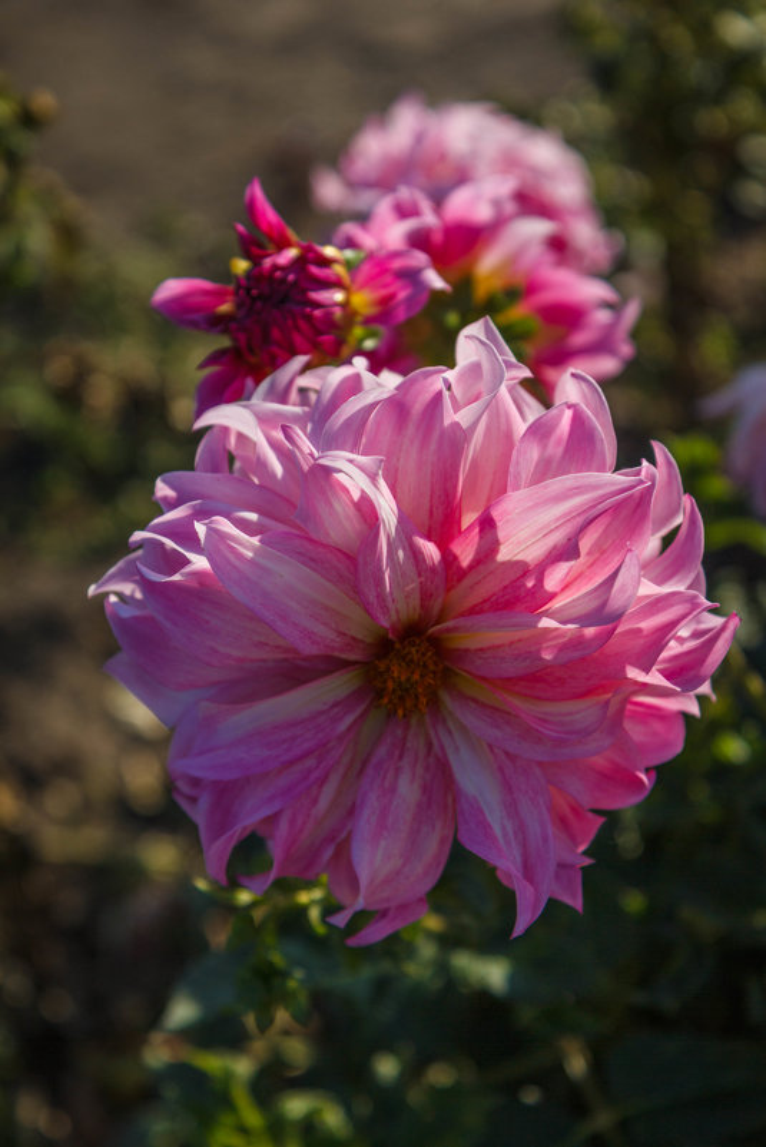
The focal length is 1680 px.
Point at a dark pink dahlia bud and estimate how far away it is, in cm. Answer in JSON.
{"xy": [292, 302], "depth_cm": 48.4}
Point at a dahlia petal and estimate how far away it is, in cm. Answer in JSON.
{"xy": [541, 540], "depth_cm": 43.8}
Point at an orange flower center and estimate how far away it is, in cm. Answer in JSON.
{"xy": [407, 676], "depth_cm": 47.3}
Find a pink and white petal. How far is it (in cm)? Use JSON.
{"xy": [503, 815], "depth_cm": 44.5}
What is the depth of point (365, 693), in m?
0.48
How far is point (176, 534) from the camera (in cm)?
45.2
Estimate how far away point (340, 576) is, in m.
0.45
